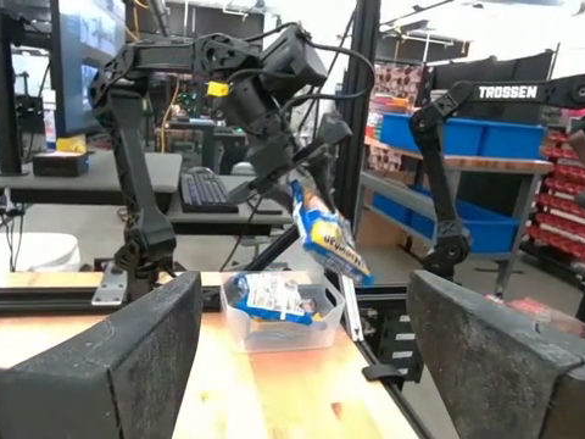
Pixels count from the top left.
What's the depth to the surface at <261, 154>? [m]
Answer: 0.488
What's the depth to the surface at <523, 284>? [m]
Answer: 3.168
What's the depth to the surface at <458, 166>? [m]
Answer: 2.315
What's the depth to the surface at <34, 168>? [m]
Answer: 0.996
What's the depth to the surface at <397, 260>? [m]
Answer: 3.343
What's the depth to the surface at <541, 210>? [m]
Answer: 3.696
